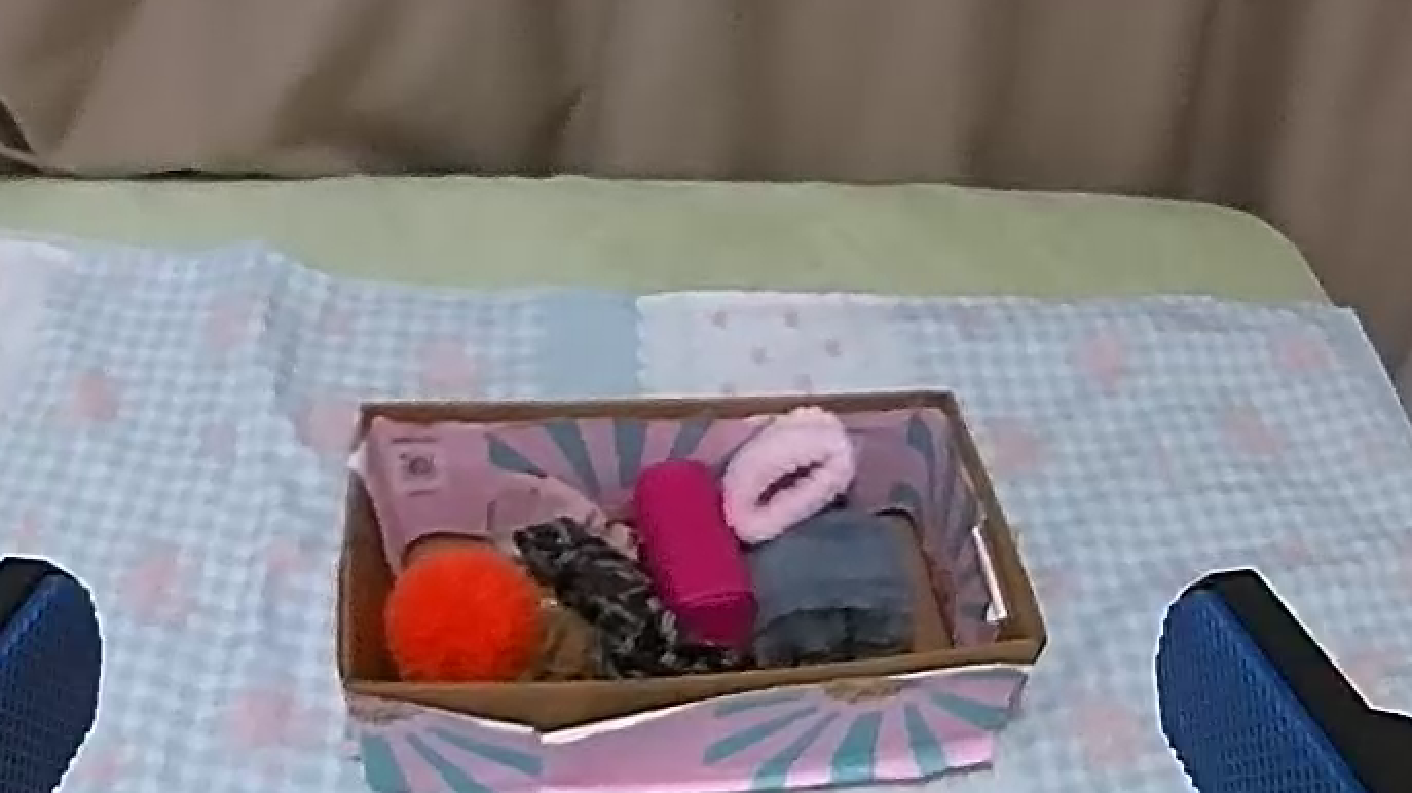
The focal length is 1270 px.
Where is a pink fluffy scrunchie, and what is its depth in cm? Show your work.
Pixel: (790, 475)
Endpoints: (726, 507), (848, 430)
Span in the image = √((848 - 726)² + (507 - 430)²) = 144 px
Physical span ≈ 7.1 cm
Depth = focal length × physical span / span in the image = 1270 × 7.1 / 144 = 62.6 cm
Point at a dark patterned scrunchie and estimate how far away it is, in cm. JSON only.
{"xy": [605, 584], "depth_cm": 58.5}
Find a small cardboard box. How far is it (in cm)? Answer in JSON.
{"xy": [697, 748], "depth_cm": 52.4}
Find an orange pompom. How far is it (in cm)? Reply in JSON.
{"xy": [461, 615], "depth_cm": 53.5}
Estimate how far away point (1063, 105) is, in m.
0.99
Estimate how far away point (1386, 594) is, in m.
0.63
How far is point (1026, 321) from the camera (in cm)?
82.0
